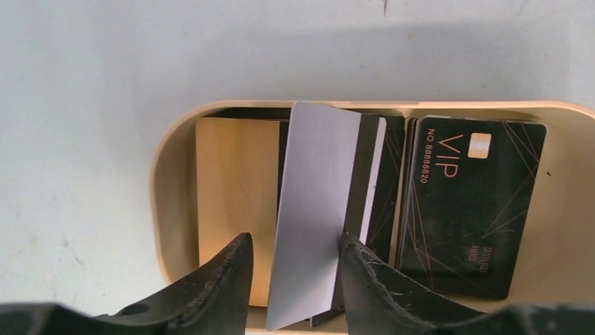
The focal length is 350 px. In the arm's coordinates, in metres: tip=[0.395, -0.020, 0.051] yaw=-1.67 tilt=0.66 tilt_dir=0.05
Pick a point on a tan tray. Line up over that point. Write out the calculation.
Tan tray: pixel (585, 197)
Spot straight below the gripper: (295, 240)
Offset right in the picture ≈ 0.124 m
Offset up in the picture ≈ 0.016 m
Picture right, in the arm's axes = (cos(yaw), sin(yaw)) = (cos(-1.67), sin(-1.67)) = (-0.099, -0.995)
Picture up, in the arm's axes = (-sin(yaw), cos(yaw)) = (0.995, -0.099)
Move = offset right · picture right + offset up · picture up = 0.124 · (-0.099, -0.995) + 0.016 · (0.995, -0.099) = (0.004, -0.125) m
Target = tip + move = (0.395, -0.020) + (0.004, -0.125) = (0.399, -0.145) m
Distance to move = √(0.004² + (-0.125)²) = 0.125 m
Already lined up (within 0.02 m)? 0.125 ≥ 0.02, so no
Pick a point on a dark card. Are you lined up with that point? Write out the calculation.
Dark card: pixel (472, 166)
Spot straight below the gripper: (295, 240)
Offset right in the picture ≈ 0.078 m
Offset up in the picture ≈ 0.029 m
Picture right, in the arm's axes = (cos(yaw), sin(yaw)) = (cos(-1.67), sin(-1.67)) = (-0.099, -0.995)
Picture up, in the arm's axes = (-sin(yaw), cos(yaw)) = (0.995, -0.099)
Move = offset right · picture right + offset up · picture up = 0.078 · (-0.099, -0.995) + 0.029 · (0.995, -0.099) = (0.021, -0.080) m
Target = tip + move = (0.395, -0.020) + (0.021, -0.080) = (0.416, -0.100) m
Distance to move = √(0.021² + (-0.080)²) = 0.083 m
Lined up (within 0.02 m)? 0.083 ≥ 0.02, so no
